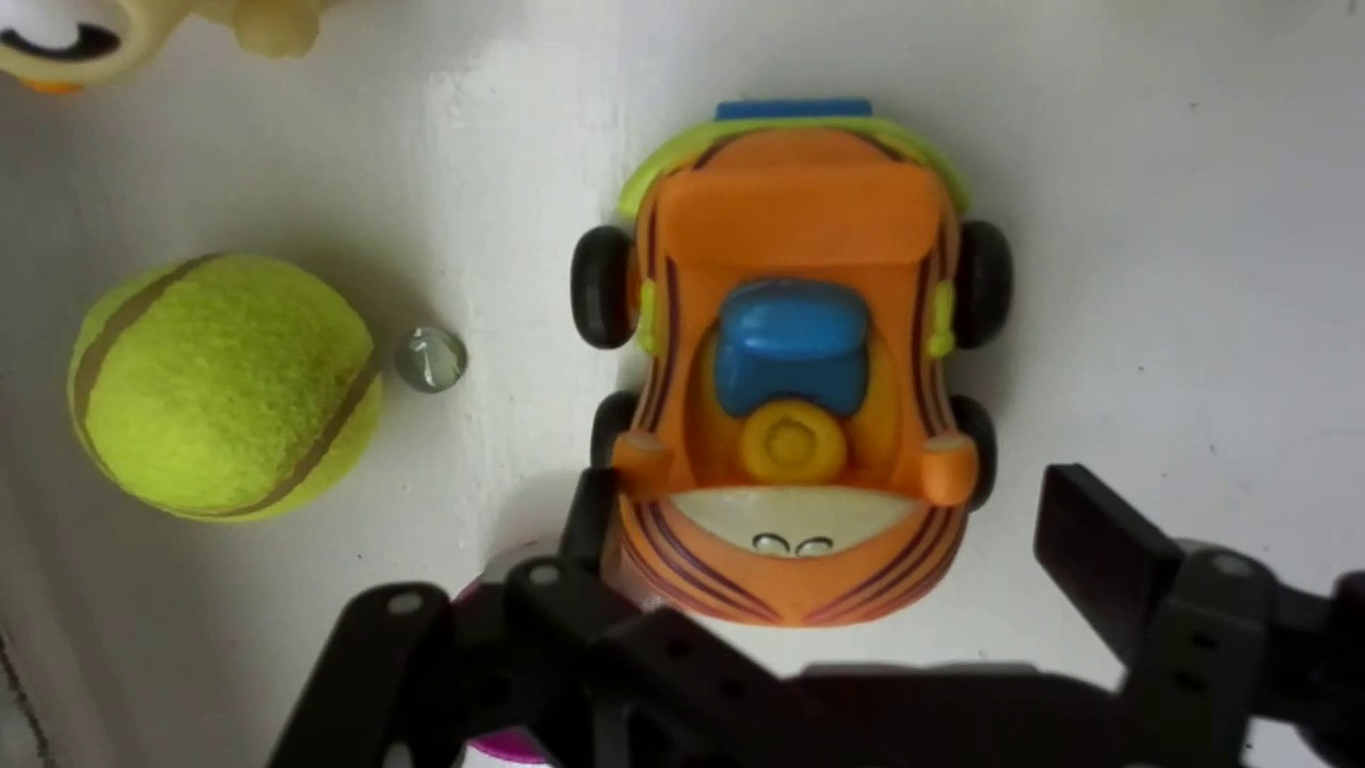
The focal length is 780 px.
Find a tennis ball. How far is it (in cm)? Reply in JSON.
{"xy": [225, 388], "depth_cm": 16.0}
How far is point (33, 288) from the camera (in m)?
0.220
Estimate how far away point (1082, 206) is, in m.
0.183
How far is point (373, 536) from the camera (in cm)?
23.9
